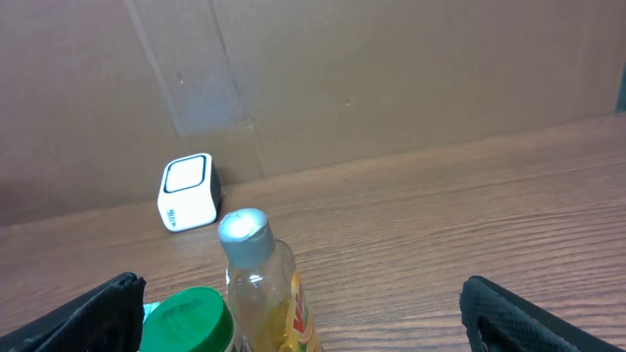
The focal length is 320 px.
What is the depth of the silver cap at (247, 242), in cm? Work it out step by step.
Actual size: about 3.5 cm
Opposite edges: (237, 210), (255, 266)
Size in the image = sqrt((255 - 237)^2 + (266 - 210)^2) = 59 px
Distance from the camera = focal length * actual size / size in the image = 320 * 3.5 / 59 = 19.0 cm
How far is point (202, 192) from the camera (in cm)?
51.7
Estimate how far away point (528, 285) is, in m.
0.29
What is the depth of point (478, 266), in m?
0.33
